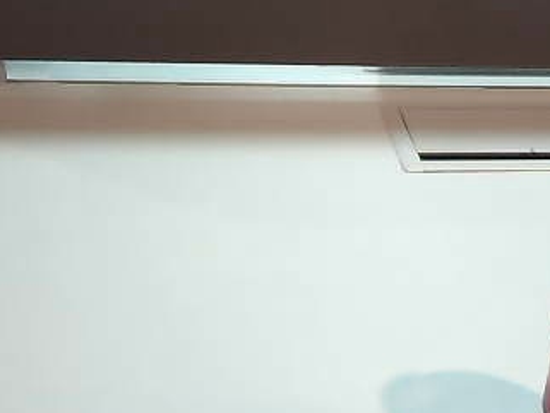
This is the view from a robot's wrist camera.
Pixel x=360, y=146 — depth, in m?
Roughly 0.556 meters.
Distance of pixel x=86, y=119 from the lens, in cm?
Somewhere near 59.4 centimeters.
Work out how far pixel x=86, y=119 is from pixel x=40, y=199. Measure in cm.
The distance is about 12.0 centimeters.
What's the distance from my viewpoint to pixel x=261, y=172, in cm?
52.1 centimeters or so.
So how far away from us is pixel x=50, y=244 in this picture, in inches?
I'd estimate 17.6 inches.
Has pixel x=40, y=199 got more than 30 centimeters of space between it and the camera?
Yes.
